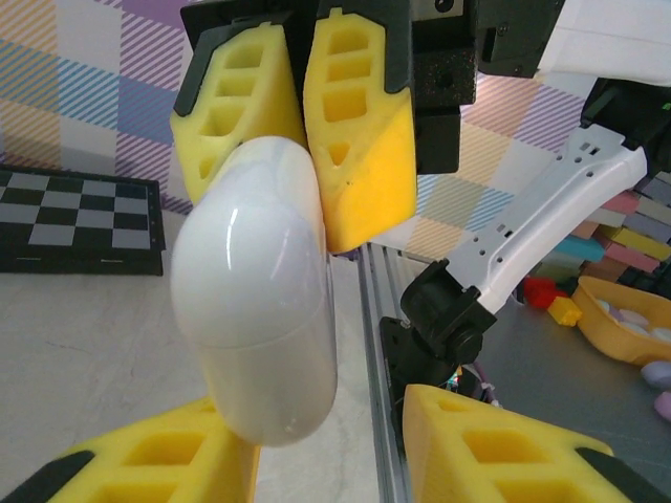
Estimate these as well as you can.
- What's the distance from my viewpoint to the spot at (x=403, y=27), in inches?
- Around 4.0 in.
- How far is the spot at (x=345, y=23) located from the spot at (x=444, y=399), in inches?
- It comes to 3.7 in.
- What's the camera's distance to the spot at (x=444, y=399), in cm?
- Depth: 8.0 cm.
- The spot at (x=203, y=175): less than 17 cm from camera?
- Yes.
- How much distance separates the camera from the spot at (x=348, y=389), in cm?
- That's 45.5 cm.
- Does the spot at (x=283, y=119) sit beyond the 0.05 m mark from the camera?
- Yes.
